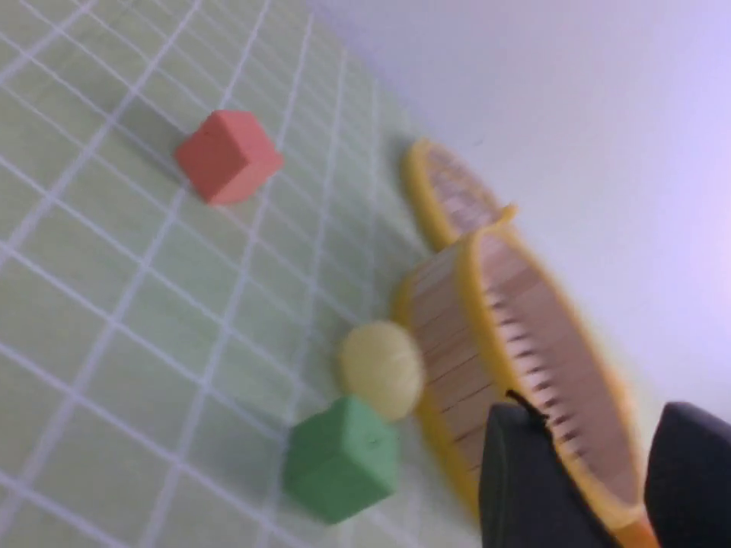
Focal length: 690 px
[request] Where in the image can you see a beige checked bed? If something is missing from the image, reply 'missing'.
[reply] missing
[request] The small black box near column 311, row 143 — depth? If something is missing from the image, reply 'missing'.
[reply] missing
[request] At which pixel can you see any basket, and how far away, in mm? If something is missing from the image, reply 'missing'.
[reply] column 445, row 335, 417 millimetres
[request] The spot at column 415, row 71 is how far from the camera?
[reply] 742 millimetres
